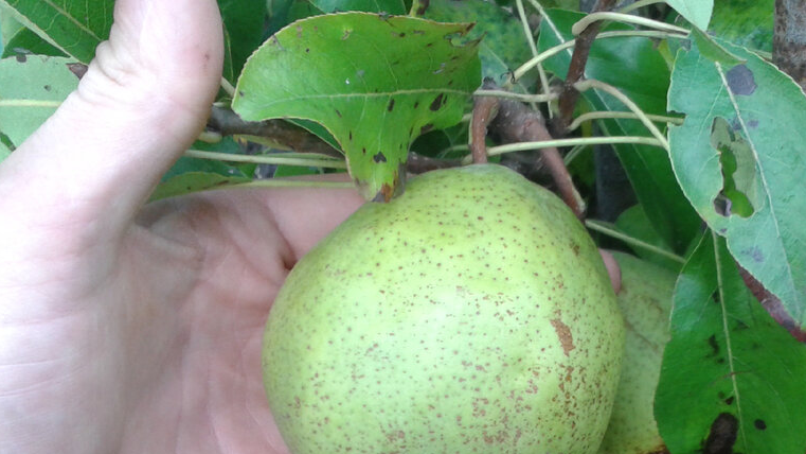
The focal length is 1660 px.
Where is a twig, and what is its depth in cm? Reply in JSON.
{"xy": [587, 44], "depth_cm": 38.4}
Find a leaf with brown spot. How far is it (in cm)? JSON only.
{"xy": [735, 390], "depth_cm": 39.7}
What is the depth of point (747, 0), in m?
0.395
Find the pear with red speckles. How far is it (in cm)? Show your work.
Position in the image: (445, 346)
Edge pixels: (285, 438), (601, 260)
Span in the image = √((601 − 285)² + (438 − 260)²) = 363 px
Real span ≈ 8.1 cm
Distance = focal length × real span / span in the image = 1660 × 8.1 / 363 = 37.0 cm
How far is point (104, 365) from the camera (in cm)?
42.9
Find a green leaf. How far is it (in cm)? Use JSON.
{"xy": [756, 166], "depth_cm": 34.5}
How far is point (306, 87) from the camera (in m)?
0.343
